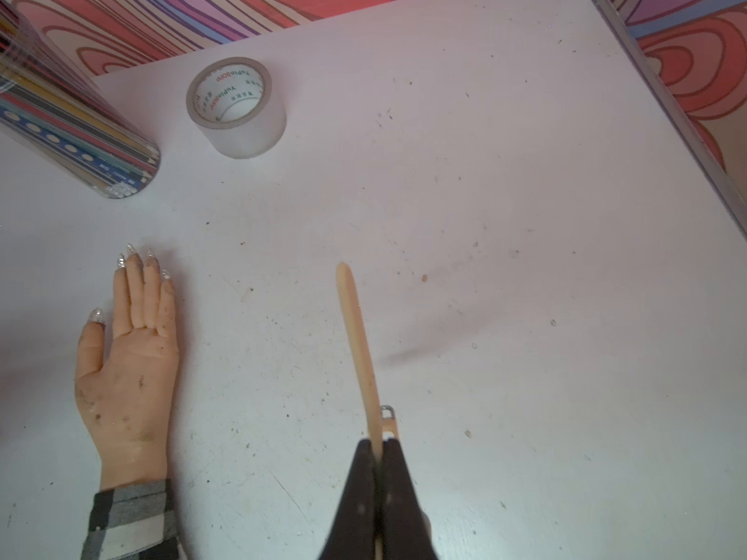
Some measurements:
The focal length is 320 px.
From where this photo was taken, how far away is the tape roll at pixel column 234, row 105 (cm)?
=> The depth is 38.8 centimetres.
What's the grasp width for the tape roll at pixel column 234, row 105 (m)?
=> Around 0.088 metres, I'd say.
